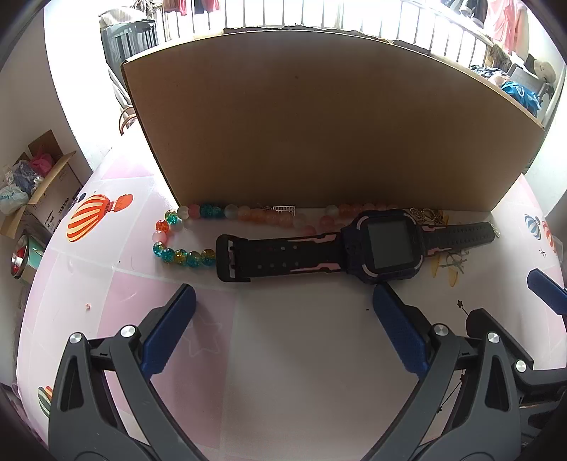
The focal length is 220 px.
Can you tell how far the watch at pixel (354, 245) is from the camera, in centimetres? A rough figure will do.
~11 centimetres

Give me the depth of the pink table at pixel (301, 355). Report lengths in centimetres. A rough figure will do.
~9 centimetres

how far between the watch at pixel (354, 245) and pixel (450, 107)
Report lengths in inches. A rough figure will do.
~4 inches

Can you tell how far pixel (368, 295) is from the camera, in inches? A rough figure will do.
~5 inches

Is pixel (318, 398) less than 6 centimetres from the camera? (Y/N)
N

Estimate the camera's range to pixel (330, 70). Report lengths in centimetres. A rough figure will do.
~7 centimetres

